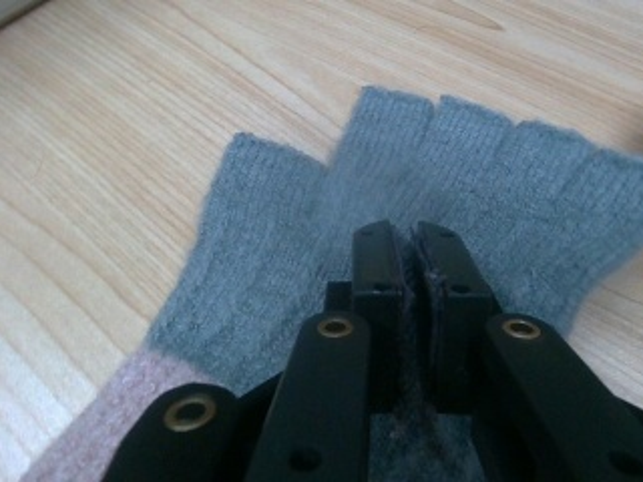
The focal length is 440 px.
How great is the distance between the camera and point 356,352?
64mm

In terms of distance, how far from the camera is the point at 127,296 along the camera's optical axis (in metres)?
0.12

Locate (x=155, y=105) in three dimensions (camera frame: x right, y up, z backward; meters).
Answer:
(-0.057, 0.047, -0.156)

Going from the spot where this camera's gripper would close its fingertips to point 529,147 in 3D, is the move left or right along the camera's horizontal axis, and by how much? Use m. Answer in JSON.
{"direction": "right", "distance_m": 0.033}

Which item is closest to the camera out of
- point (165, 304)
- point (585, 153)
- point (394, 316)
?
point (394, 316)

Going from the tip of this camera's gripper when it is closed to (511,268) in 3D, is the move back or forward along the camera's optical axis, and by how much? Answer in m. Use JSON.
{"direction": "back", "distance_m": 0.019}

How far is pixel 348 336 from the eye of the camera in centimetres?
6.8

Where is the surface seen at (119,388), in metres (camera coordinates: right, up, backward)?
(-0.049, -0.036, -0.112)

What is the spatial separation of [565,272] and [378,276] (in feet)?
0.15

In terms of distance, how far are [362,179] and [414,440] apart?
0.06 metres

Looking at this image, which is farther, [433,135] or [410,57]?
[410,57]

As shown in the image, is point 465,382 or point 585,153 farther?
point 585,153

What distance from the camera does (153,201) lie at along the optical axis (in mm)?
137

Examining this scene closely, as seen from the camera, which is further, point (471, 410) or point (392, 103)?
point (392, 103)

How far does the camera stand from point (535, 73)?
0.15 metres

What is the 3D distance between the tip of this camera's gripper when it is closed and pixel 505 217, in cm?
3.0

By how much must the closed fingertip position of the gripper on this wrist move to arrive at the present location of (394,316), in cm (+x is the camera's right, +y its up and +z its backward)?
(-0.6, -0.6, 3.8)

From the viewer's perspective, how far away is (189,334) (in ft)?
0.34

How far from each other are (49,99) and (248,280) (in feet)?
0.38

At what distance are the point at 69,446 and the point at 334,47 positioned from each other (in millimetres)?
147

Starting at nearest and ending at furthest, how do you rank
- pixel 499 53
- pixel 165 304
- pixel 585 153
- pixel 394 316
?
1. pixel 394 316
2. pixel 585 153
3. pixel 165 304
4. pixel 499 53

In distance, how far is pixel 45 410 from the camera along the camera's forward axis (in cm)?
11.1

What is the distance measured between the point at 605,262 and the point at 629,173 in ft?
0.07

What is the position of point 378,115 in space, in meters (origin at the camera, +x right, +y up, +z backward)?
(0.018, 0.038, -0.132)

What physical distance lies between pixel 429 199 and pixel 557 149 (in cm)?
3.4

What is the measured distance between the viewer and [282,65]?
6.29 inches

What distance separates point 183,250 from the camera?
128 mm
